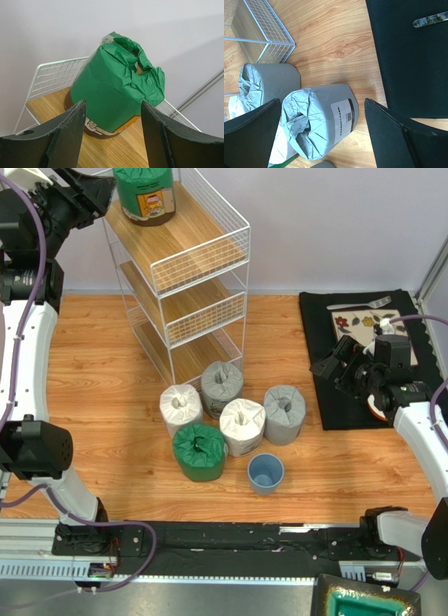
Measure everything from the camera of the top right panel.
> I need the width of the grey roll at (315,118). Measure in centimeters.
9.9 cm
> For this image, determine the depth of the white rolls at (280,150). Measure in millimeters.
281 mm
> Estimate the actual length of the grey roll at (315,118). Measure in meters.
0.141 m
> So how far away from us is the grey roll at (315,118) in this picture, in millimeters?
221 mm
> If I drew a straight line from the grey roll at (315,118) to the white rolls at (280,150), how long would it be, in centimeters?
11.7 cm
